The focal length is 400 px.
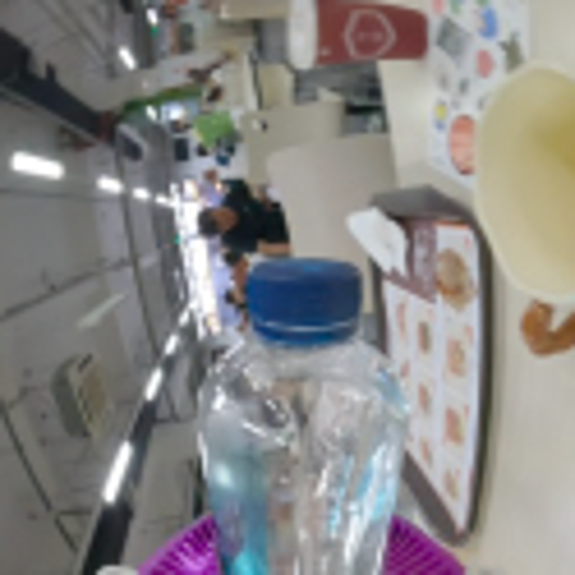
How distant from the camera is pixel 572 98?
11.4 centimetres

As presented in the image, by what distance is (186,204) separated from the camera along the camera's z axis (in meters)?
7.83

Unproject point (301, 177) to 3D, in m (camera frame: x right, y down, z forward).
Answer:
(0.024, -0.210, 0.740)

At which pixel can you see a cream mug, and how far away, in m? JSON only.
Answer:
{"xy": [572, 190], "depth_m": 0.160}

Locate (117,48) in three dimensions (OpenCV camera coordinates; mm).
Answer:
(-3113, -4594, 5876)

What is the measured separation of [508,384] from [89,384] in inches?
181.10

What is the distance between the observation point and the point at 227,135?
2304 mm

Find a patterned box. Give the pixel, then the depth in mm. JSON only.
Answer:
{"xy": [434, 324], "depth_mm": 433}

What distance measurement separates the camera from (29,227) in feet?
13.86

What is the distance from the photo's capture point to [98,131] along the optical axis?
19.255ft

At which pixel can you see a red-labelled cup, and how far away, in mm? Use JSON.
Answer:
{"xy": [361, 29], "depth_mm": 313}

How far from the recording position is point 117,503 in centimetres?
377.9

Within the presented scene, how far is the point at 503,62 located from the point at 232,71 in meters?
3.97

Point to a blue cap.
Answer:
[305, 301]

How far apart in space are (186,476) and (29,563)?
4.80 m

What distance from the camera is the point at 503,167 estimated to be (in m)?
0.16

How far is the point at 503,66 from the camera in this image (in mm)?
238

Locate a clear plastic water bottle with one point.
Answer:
(296, 471)

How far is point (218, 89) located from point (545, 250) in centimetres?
463.6

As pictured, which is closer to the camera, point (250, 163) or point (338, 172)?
point (338, 172)

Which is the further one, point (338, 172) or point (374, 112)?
point (374, 112)

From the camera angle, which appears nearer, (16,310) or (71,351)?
(16,310)
